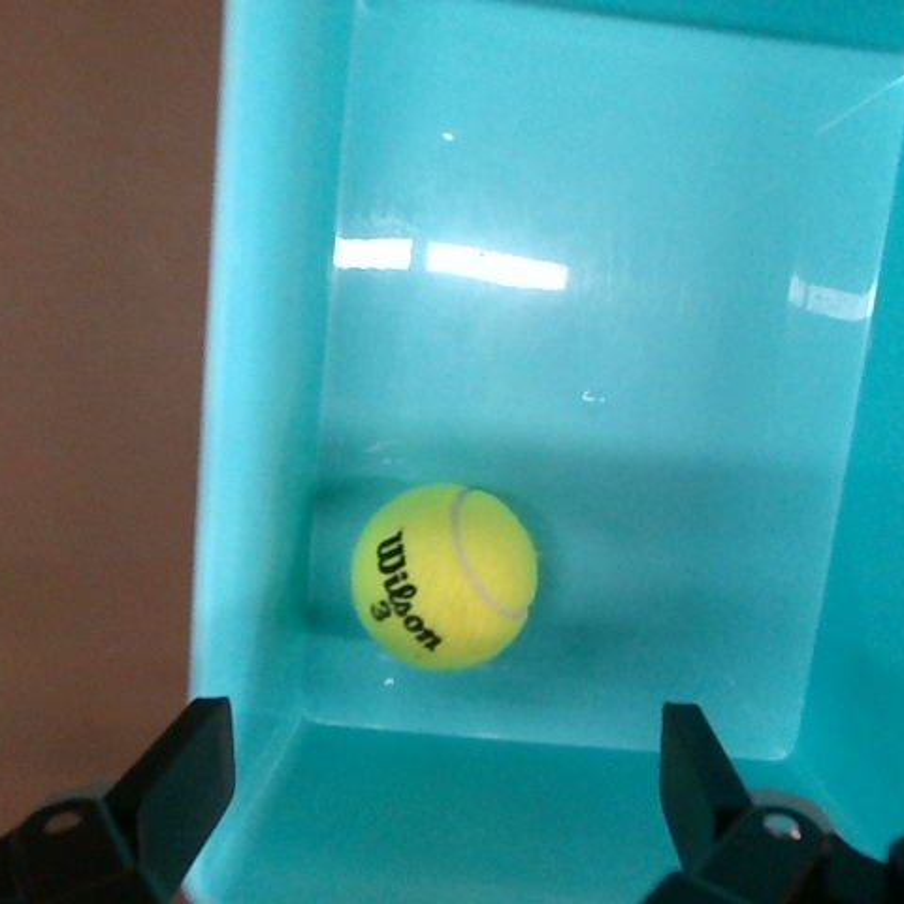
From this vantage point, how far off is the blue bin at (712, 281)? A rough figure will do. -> 29 centimetres
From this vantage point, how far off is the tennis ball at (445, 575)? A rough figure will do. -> 24 centimetres
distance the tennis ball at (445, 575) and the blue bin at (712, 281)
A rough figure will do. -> 16 centimetres
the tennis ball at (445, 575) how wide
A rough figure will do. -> 6 centimetres
